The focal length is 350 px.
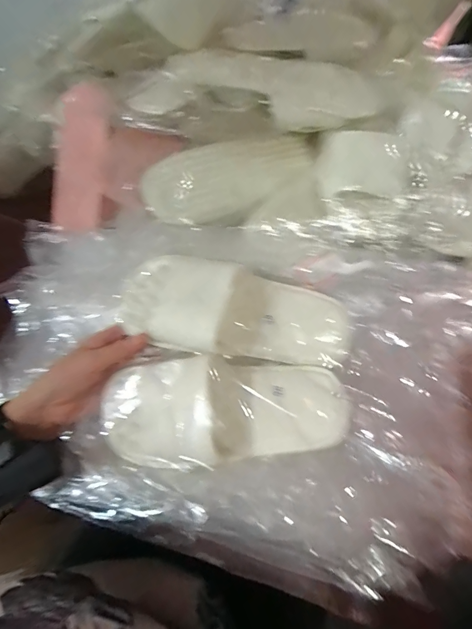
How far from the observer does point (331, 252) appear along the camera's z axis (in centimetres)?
37.3

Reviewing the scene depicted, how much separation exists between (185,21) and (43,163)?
32.0 cm

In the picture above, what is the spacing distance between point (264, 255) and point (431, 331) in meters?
0.20

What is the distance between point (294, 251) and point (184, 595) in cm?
38.5

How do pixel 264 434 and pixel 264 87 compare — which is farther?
pixel 264 87

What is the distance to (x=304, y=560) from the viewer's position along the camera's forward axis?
0.31m

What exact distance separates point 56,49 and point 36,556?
25.88 inches

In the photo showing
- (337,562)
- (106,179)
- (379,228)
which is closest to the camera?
(337,562)

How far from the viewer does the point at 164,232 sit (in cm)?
37.0

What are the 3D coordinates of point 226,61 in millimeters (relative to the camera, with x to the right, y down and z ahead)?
(-12, -307, 429)

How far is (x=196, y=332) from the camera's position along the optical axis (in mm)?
347

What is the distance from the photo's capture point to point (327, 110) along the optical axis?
44.6cm

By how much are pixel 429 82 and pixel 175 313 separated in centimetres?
53.6

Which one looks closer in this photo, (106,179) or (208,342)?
(208,342)

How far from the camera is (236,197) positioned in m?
0.41

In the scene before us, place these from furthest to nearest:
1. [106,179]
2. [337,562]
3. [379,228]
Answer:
[106,179] → [379,228] → [337,562]

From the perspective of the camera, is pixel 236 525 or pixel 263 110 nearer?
pixel 236 525

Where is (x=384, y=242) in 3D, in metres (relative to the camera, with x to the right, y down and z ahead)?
(0.157, -0.076, 0.373)

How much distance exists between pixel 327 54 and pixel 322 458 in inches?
23.20

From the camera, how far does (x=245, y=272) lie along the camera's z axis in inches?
14.36

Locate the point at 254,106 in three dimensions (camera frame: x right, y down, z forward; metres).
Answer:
(0.022, -0.252, 0.429)

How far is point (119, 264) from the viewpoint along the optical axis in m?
0.37

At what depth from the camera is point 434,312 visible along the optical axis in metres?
0.38
